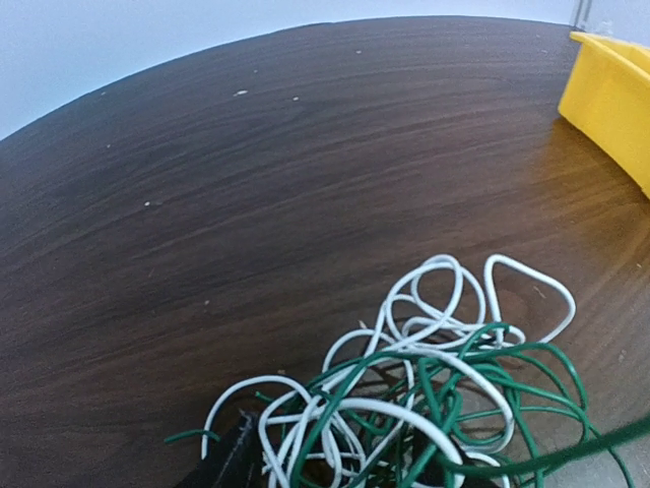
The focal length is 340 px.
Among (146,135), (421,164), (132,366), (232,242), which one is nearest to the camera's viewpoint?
(132,366)

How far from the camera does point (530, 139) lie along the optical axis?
0.721 ft

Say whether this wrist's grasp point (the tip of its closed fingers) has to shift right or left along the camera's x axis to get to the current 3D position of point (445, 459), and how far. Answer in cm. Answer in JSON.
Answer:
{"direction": "right", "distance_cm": 2.2}

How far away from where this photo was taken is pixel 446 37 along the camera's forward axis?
36.2 cm

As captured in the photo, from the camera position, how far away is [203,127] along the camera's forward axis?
0.795 feet

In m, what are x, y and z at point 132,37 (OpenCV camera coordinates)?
(-0.265, -0.286, 0.334)

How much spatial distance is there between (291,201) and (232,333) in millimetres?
81

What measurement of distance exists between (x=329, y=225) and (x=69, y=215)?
0.618ft

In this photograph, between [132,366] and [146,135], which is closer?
[132,366]

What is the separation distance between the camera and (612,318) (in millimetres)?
132

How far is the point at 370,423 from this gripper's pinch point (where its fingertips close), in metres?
0.017

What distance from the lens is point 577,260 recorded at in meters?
0.154

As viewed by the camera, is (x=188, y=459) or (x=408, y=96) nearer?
(x=188, y=459)

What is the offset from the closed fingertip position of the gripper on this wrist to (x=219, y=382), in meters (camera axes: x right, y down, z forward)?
(-0.047, -0.001, 0.034)

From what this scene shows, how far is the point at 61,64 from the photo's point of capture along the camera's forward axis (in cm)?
31.0

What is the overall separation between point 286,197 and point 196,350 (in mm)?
96

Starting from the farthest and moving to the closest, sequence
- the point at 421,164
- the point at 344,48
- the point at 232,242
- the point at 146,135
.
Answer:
the point at 344,48 → the point at 146,135 → the point at 421,164 → the point at 232,242

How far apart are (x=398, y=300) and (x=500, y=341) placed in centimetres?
4.8

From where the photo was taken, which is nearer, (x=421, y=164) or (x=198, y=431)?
(x=198, y=431)

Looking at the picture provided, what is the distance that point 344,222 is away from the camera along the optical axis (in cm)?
17.6

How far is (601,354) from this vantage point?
0.401 feet

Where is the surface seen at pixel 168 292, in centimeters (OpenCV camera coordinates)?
(-8.1, 1.8, 15.4)

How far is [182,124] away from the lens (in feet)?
0.815

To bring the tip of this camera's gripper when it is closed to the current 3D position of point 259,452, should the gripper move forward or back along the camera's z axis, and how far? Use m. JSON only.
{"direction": "back", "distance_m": 0.020}

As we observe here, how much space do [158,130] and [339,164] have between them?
0.534 ft

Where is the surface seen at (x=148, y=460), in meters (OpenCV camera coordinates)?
(-0.074, 0.082, 0.107)

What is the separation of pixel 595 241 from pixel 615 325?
2.17 inches
